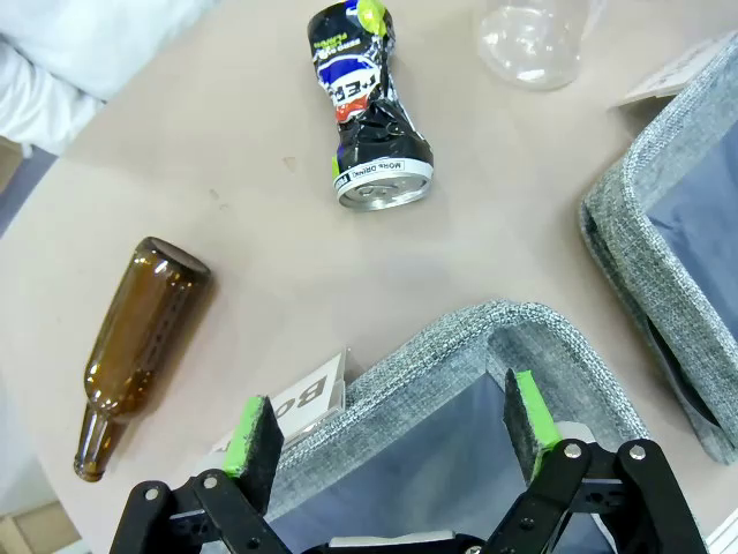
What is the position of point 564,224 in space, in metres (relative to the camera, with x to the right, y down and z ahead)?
(0.122, -0.037, 0.241)

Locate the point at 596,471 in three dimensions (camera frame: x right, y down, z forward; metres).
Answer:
(0.056, 0.046, 0.085)

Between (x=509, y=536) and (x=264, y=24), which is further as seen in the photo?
(x=264, y=24)

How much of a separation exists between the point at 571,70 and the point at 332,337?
249 millimetres

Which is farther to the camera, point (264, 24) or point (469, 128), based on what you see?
point (264, 24)

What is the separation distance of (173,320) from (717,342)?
299mm

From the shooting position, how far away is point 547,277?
239mm

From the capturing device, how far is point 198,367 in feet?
0.885

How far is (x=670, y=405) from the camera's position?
0.216m

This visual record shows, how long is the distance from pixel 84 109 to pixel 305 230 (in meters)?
0.357

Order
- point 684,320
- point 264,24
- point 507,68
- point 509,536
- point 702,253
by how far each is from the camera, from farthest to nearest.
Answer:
point 264,24 > point 507,68 > point 702,253 > point 684,320 > point 509,536

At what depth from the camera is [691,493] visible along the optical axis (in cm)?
20.5

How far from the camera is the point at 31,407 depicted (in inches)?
11.68

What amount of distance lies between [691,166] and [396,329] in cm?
23.3

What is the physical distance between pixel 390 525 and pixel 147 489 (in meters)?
0.191

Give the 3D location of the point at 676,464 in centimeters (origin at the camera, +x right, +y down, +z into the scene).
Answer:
(20.9, 12.4, 21.1)

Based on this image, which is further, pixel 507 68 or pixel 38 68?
pixel 38 68

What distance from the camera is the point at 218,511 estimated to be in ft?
0.263

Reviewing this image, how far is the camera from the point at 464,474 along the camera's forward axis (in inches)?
9.08

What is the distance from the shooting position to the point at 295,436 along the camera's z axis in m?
0.173

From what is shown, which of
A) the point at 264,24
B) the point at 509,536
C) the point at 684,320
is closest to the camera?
the point at 509,536

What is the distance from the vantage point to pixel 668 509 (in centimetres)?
6.3

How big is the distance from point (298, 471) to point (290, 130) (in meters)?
0.226
